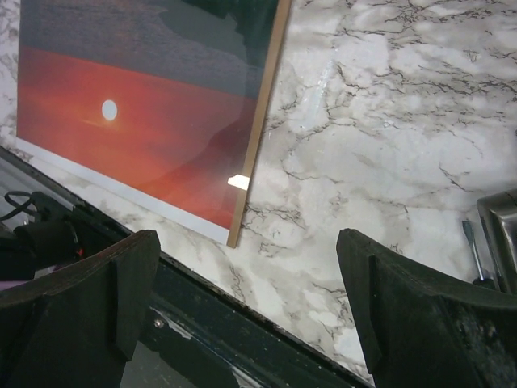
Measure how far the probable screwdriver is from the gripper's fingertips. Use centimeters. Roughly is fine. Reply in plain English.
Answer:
About 18 centimetres from the probable screwdriver.
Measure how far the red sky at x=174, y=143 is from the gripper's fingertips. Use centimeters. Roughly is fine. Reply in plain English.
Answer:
About 23 centimetres from the red sky.
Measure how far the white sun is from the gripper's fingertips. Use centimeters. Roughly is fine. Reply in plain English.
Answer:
About 32 centimetres from the white sun.
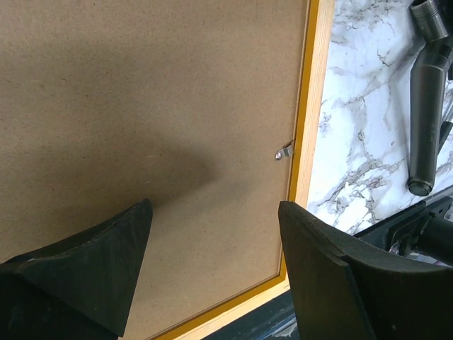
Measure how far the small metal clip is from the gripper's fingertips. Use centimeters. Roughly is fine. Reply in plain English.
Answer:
About 8 centimetres from the small metal clip.
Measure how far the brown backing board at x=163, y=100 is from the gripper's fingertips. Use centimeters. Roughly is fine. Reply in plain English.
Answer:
About 6 centimetres from the brown backing board at x=163, y=100.
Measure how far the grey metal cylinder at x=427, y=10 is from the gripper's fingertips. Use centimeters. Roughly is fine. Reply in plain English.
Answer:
About 26 centimetres from the grey metal cylinder at x=427, y=10.
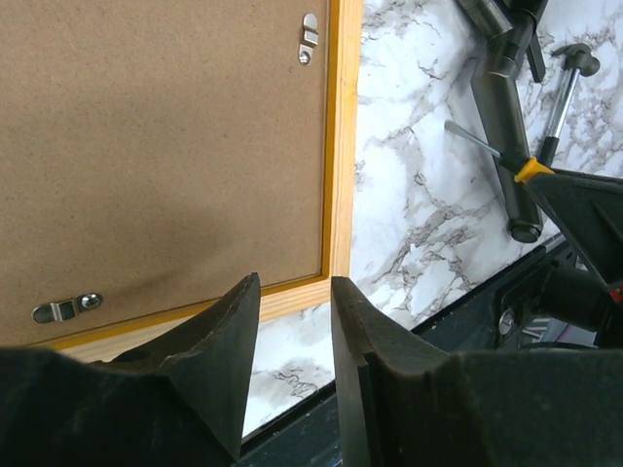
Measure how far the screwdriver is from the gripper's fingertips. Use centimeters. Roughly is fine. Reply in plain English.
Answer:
About 19 centimetres from the screwdriver.
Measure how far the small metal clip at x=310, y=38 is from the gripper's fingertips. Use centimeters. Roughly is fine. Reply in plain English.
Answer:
About 12 centimetres from the small metal clip at x=310, y=38.
